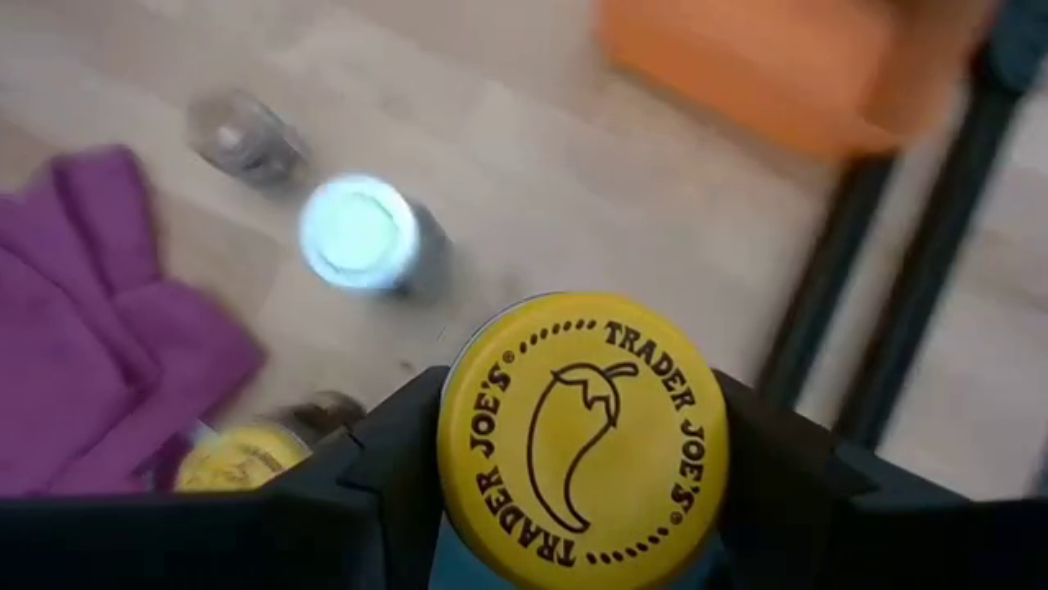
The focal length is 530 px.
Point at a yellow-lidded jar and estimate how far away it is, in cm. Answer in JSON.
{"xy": [583, 431], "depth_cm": 8.3}
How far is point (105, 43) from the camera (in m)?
0.310
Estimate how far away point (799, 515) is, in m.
0.065
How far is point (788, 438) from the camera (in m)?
0.072
